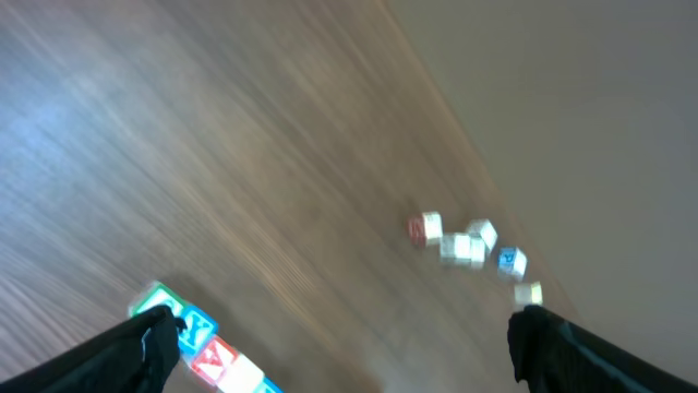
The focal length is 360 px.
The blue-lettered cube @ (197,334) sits 233 mm from the gripper's fingertips.
